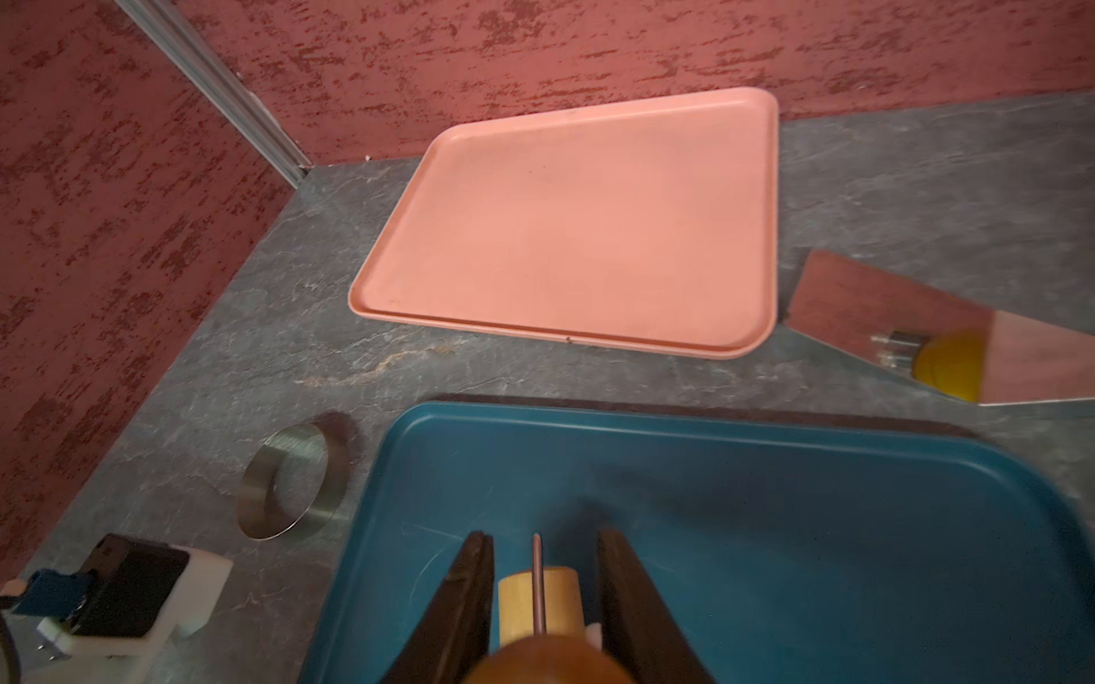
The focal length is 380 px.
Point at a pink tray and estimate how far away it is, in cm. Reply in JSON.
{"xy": [587, 224], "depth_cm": 35.4}
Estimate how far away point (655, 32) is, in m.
0.345
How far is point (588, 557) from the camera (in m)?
0.223
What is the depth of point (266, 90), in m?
0.533
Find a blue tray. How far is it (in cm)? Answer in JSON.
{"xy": [846, 557], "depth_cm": 19.1}
